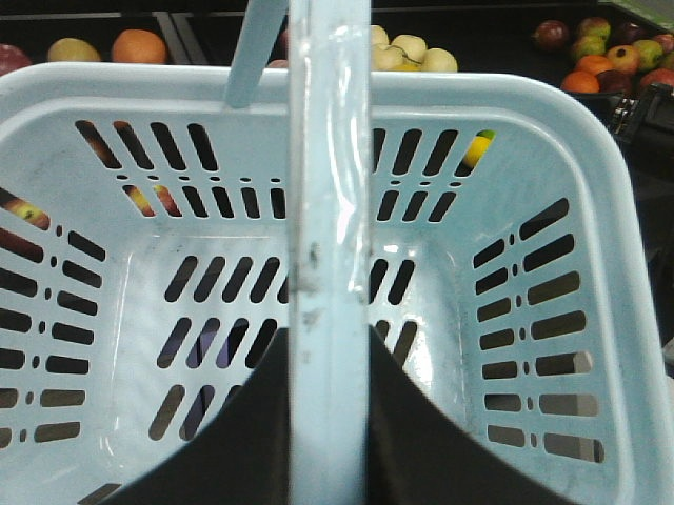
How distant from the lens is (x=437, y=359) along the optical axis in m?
0.326

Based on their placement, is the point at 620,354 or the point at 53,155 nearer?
the point at 620,354

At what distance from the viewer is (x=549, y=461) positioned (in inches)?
9.20

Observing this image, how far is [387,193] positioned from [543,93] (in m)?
0.125

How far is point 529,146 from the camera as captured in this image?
234 mm

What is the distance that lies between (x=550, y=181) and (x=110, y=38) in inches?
38.98

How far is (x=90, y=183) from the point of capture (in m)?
0.274

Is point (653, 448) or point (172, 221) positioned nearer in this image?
point (653, 448)

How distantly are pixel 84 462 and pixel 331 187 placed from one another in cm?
26.9

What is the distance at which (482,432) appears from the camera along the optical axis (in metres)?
0.301

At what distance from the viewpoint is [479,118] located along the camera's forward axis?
22.8 cm

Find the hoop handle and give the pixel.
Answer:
[325, 210]

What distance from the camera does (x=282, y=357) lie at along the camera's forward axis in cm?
9.5

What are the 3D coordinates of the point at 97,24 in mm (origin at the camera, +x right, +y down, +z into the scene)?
(-425, -388, 986)

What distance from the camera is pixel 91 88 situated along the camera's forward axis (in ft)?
0.712

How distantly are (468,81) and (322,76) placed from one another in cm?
14.0

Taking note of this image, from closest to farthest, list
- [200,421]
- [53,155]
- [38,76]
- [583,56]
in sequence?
[38,76] < [53,155] < [200,421] < [583,56]

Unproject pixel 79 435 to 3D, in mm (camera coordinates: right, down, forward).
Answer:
(-135, 113, 290)
